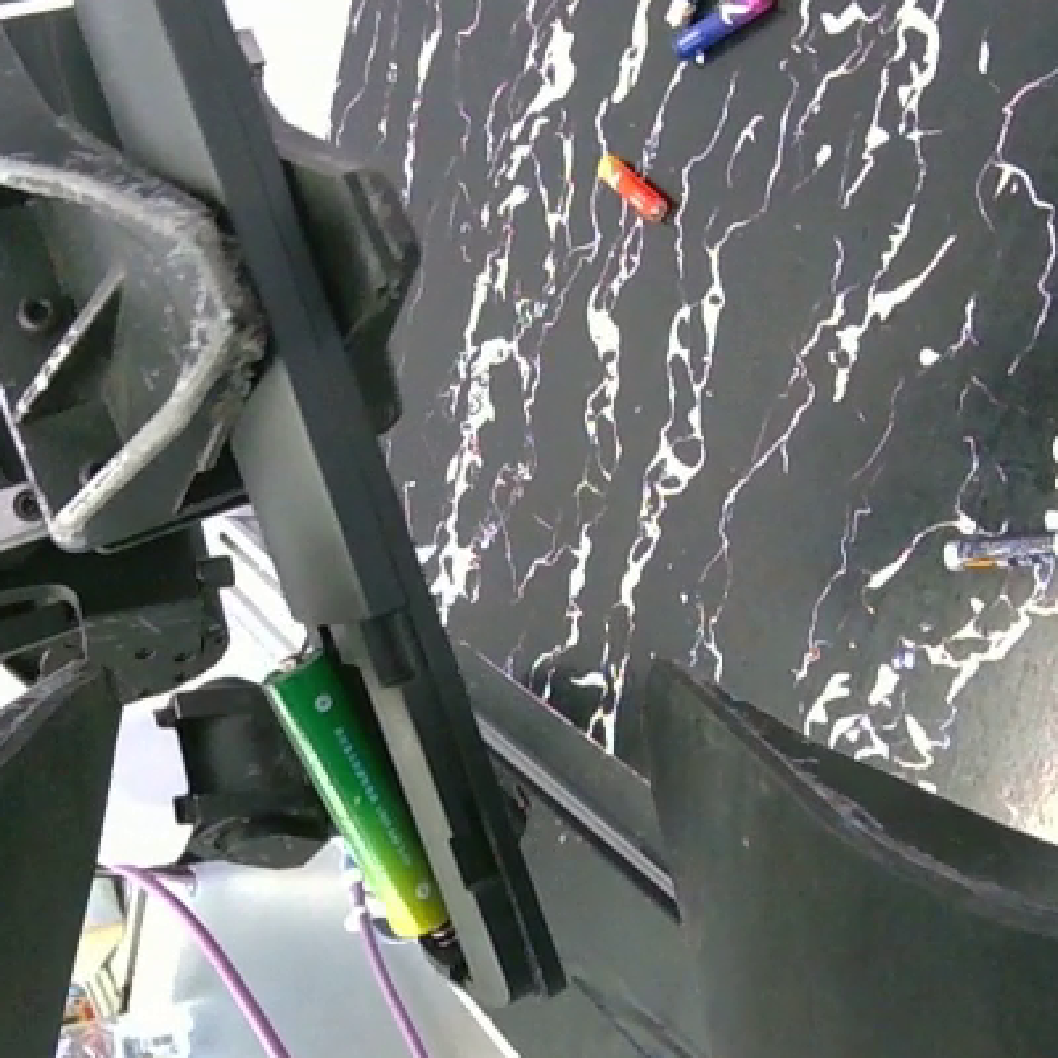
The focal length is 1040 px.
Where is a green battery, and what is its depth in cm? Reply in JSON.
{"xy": [363, 800], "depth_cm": 14.5}
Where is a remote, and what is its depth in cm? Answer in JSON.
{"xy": [308, 411], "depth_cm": 12.2}
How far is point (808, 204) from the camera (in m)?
0.383
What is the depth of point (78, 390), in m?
0.169
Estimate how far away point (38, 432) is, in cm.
17.3
